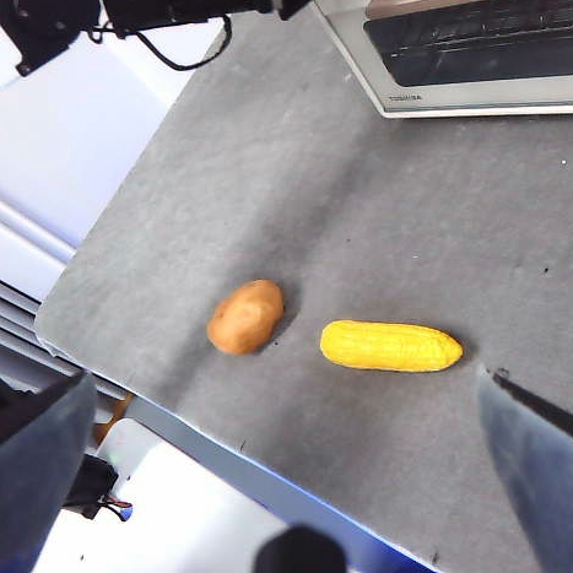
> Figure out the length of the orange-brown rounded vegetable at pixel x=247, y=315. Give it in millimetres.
92
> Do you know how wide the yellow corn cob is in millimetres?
39
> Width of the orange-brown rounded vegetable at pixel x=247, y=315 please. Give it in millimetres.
62
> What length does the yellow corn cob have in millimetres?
127
